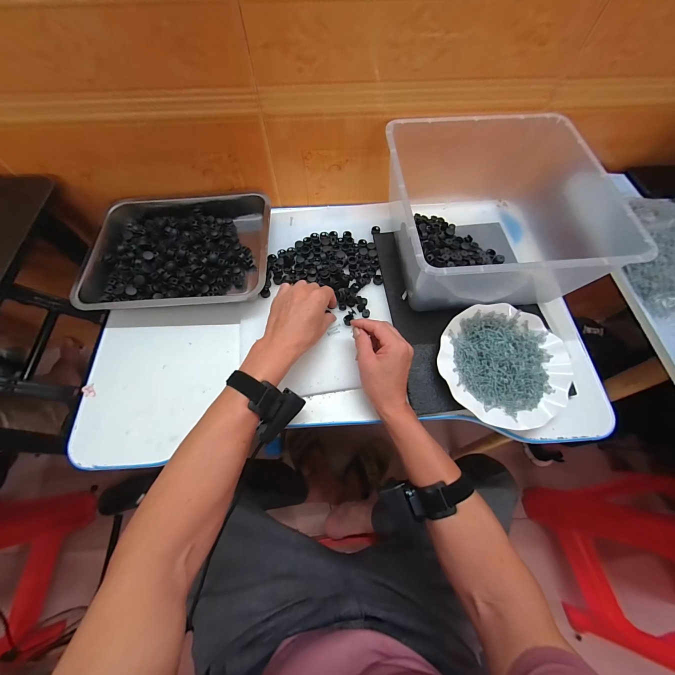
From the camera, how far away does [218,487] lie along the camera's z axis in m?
0.280

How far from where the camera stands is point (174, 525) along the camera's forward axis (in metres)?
0.247

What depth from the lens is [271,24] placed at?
0.354 m

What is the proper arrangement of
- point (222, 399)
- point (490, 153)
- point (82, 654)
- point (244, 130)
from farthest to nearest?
point (490, 153)
point (244, 130)
point (222, 399)
point (82, 654)

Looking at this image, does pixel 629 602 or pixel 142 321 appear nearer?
pixel 142 321

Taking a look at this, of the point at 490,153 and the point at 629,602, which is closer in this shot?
the point at 490,153

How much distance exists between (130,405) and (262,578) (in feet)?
1.135

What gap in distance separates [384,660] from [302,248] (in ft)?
1.921

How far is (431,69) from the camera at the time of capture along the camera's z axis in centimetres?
39.0

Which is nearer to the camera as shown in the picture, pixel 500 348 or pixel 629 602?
pixel 500 348

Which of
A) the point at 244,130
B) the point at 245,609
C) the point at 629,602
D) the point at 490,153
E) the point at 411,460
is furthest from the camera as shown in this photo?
the point at 629,602

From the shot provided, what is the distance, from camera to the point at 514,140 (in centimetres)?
51.8

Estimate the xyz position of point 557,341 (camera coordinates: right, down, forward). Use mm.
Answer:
(329, 6, 427)

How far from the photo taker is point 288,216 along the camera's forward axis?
57.4cm

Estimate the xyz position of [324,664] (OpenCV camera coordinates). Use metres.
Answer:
(-0.013, 0.343, 0.299)

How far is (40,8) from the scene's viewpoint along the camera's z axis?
0.331 meters

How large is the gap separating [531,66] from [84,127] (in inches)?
27.59

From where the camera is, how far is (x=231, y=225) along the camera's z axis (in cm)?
55.6

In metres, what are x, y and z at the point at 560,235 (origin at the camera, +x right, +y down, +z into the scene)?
(0.418, -0.191, 0.536)

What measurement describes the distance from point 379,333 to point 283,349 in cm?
13.1

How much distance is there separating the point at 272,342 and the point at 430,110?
17.30 inches

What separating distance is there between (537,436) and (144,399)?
0.591 meters

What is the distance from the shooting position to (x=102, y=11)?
1.095ft
